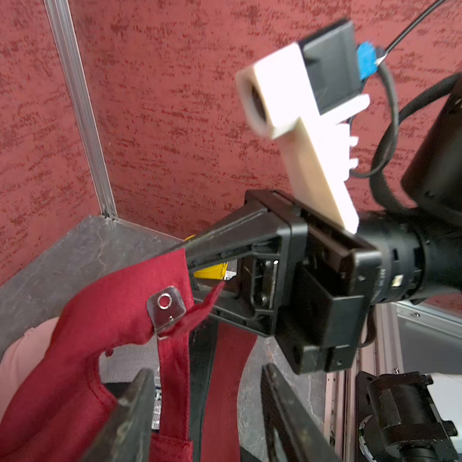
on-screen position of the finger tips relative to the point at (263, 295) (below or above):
below
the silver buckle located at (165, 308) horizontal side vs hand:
left
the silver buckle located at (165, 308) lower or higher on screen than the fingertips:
higher
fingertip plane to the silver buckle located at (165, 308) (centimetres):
3
